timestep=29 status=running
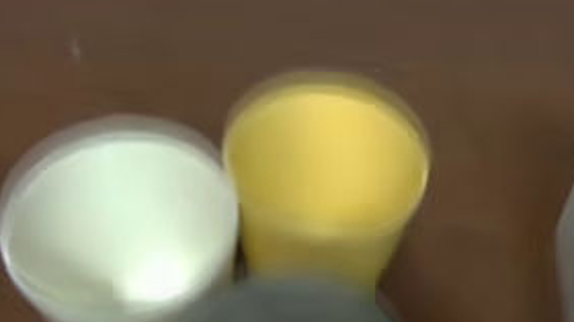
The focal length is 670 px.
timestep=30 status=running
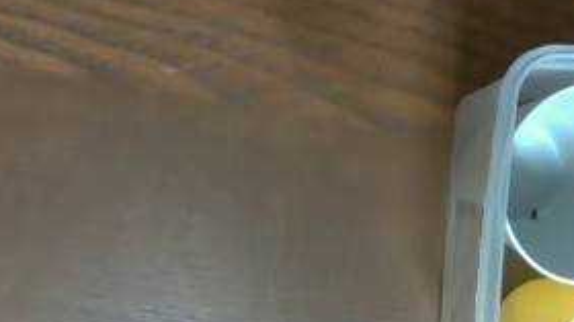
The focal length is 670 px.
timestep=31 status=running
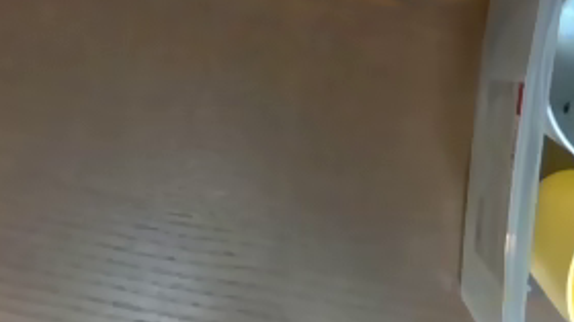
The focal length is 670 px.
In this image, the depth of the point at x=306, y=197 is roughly 12.3in.
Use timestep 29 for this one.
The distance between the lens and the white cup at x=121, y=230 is 11.1in.
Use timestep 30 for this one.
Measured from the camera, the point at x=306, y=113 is 12.8in away.
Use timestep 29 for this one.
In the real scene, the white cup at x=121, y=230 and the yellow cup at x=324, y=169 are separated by 3.5in, point to point.
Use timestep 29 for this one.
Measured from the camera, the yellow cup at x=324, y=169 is 11.9in away.
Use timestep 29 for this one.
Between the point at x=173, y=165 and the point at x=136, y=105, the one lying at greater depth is the point at x=136, y=105.
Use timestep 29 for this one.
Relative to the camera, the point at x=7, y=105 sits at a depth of 15.4in.
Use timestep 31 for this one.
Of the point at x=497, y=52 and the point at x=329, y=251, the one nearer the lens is the point at x=497, y=52.
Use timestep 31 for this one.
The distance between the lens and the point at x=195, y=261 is 12.4in.
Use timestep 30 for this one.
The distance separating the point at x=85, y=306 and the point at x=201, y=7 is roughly 5.9in.
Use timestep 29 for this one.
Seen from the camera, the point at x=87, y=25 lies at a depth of 17.3in.
